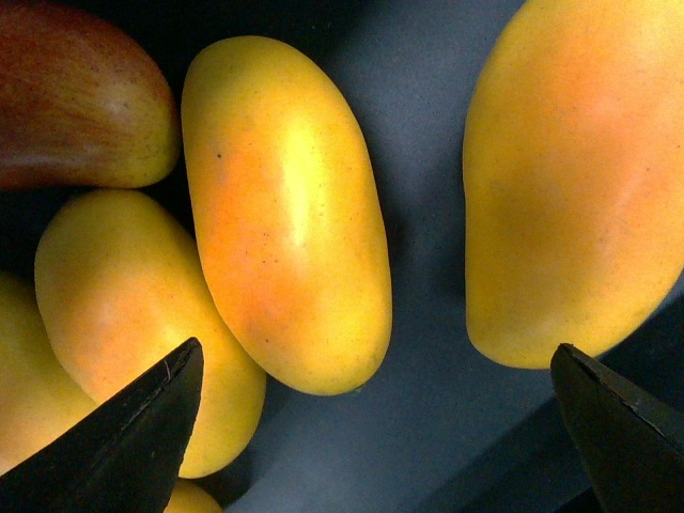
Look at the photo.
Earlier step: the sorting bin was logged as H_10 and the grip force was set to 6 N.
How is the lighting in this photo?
The light is uneven, with bright shiny highlights on the fruit and dark shadows around the edges.
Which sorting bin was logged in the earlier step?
H_10
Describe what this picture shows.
Several yellow-orange mangoes and one dark reddish one lie on a dark surface, with two black gripper fingers at the bottom of the view.
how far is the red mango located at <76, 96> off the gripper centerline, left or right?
left 8.9 centimeters
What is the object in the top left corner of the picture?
It is a dark reddish-brown fruit that looks like a mango.
